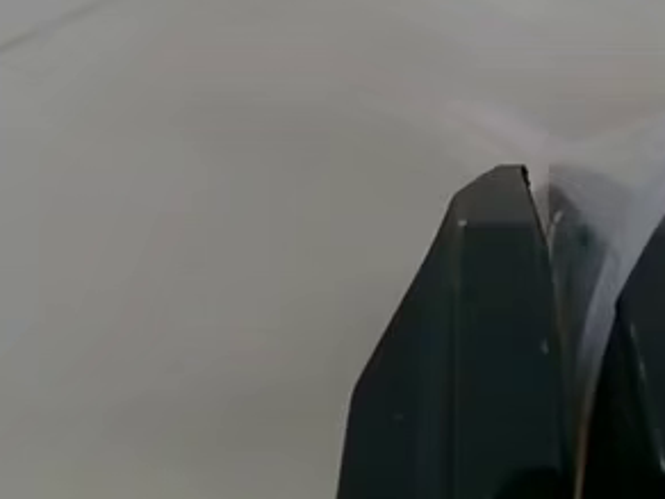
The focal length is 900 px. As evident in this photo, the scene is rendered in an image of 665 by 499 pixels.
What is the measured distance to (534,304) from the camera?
2.60 inches

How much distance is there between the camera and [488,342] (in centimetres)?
6.4

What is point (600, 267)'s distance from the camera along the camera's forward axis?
2.73 inches

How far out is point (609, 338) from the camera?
6.6cm
